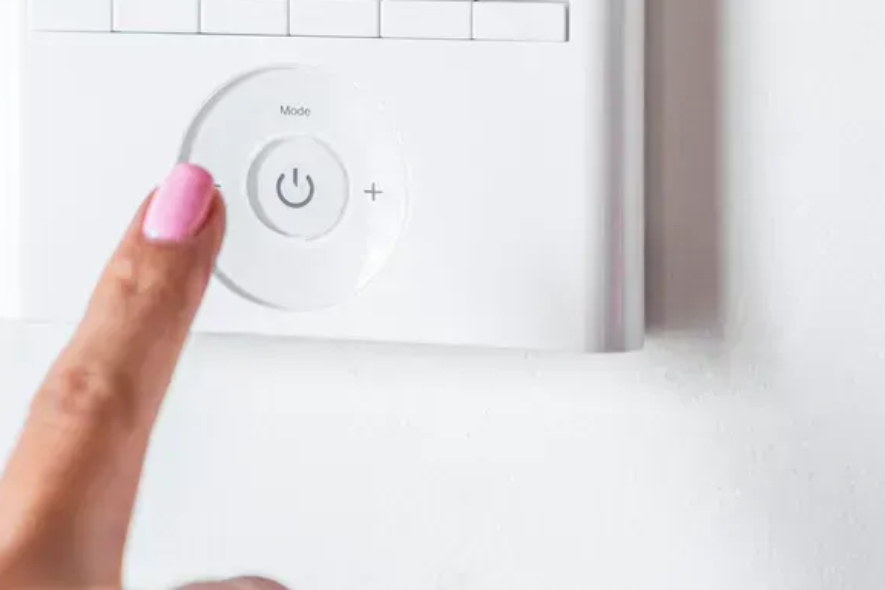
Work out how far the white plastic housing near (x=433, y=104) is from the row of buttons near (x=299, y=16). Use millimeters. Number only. 27
